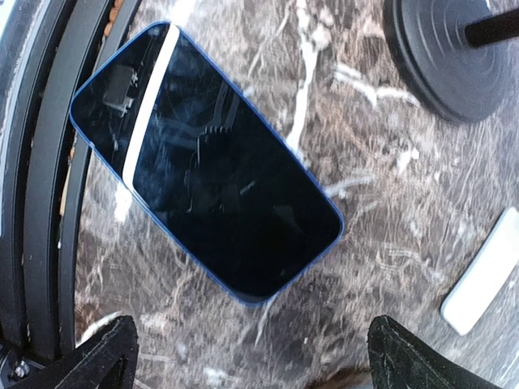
Quick check: width of the phone located at (203, 162)? A rough figure will do. Answer: 7 cm
What depth would a depth sensor at the camera report for the phone located at (203, 162)? A rough figure will do. Answer: 13 cm
